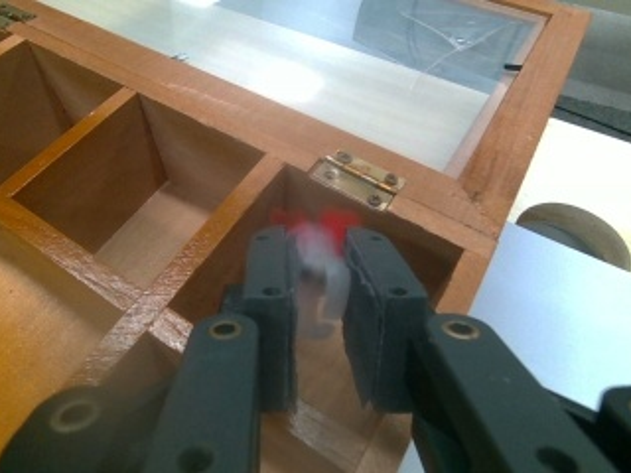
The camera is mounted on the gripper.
Ranking the spot at (505, 103) and the spot at (590, 75) by depth, the farther comes out as the spot at (590, 75).
The spot at (36, 138) lies at roughly 18.6 cm from the camera.
The distance from the camera to the spot at (474, 184) is 13.8 cm.
The depth of the spot at (389, 71) is 24.6 cm.
Along the camera's viewing axis, the spot at (235, 247) is 12.6 cm out.
Along the camera's viewing axis, the spot at (381, 188) is 13.0 cm out.
